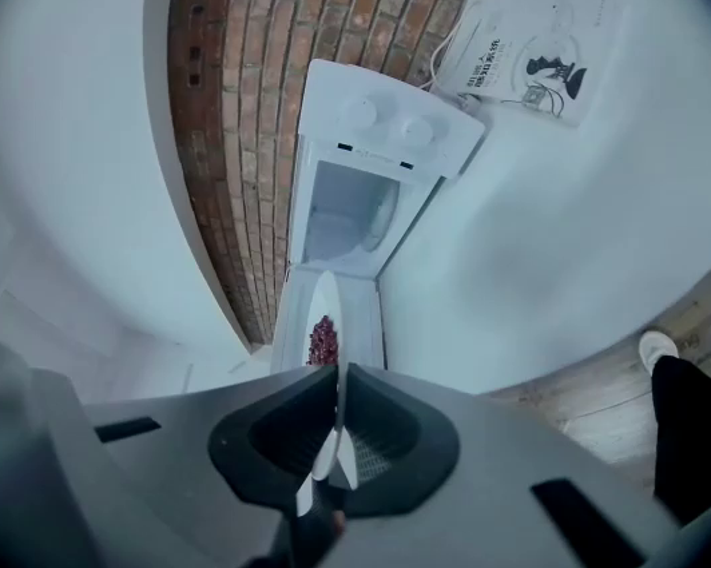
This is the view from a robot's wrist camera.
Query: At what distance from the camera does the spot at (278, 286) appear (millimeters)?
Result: 1139 mm
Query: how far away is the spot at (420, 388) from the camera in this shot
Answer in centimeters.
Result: 7.8 cm
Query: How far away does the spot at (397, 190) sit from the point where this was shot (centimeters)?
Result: 39.1 cm
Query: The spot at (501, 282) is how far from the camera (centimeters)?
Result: 20.4 cm
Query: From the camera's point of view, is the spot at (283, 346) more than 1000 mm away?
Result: no
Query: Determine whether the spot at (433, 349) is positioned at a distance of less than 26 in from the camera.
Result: yes
